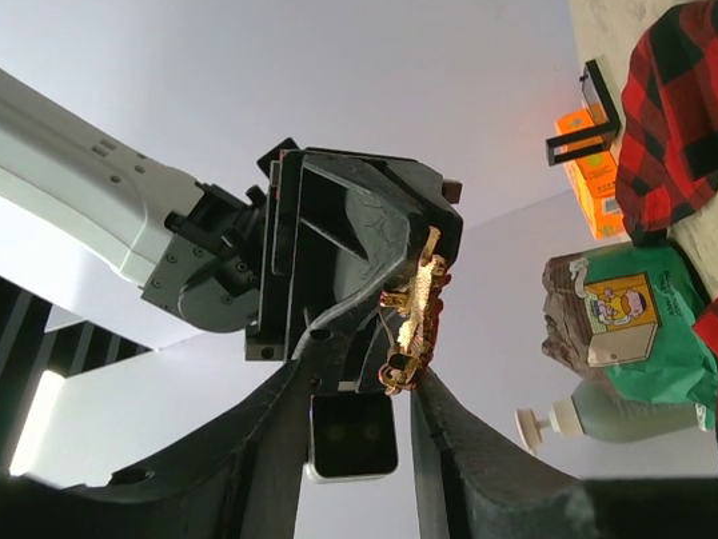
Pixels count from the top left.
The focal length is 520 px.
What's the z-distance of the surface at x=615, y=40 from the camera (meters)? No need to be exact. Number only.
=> 0.44
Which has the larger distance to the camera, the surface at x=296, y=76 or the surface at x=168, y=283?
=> surface at x=296, y=76
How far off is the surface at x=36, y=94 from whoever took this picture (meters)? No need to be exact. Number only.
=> 0.30
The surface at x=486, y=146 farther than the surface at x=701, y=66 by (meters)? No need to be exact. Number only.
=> 0.49
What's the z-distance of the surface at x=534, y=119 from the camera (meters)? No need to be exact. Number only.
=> 0.73
